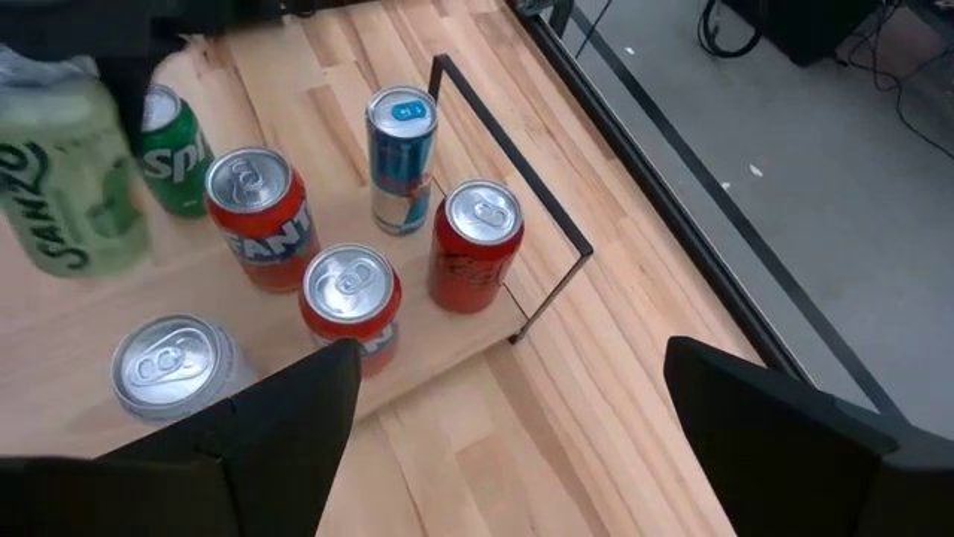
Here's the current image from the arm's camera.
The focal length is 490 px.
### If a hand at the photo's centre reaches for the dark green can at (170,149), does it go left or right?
Left

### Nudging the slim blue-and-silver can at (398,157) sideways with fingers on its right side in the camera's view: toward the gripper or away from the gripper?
Away from the gripper

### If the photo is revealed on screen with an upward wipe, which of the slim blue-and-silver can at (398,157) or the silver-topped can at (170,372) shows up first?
The silver-topped can

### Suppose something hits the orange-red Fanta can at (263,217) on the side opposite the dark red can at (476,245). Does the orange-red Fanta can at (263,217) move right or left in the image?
Right

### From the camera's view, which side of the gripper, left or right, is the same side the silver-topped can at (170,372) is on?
Left

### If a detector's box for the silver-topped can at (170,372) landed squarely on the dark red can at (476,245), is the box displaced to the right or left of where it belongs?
Right

